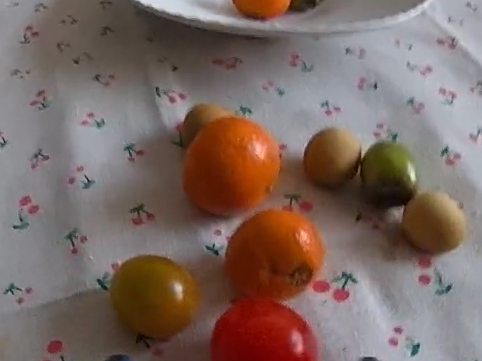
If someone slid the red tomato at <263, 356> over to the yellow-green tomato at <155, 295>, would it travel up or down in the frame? up
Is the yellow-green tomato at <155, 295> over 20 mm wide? yes
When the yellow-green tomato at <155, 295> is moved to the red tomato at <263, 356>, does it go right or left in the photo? right
